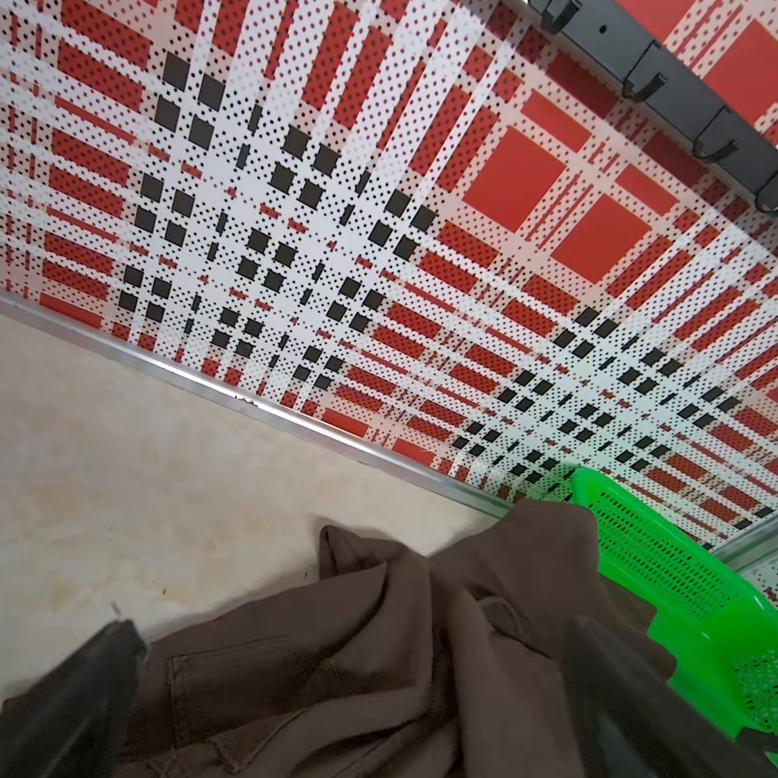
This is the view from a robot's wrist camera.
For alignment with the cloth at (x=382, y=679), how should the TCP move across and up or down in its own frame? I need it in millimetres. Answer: right by 28 mm; down by 261 mm
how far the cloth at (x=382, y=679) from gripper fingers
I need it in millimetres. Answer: 306 mm
